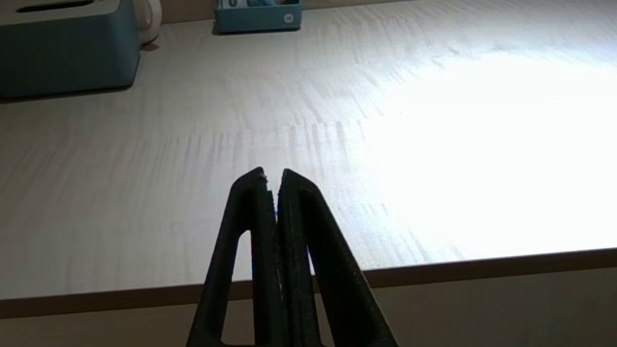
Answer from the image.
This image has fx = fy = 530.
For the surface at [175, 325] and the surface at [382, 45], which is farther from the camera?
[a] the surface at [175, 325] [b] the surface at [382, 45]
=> b
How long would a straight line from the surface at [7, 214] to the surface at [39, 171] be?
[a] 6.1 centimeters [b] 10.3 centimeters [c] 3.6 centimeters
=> a
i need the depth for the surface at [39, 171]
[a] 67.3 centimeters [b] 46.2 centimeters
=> b
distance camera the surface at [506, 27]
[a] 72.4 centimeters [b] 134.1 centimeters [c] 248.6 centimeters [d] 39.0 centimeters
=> a
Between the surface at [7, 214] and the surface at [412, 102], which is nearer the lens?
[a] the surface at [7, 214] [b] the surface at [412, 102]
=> a
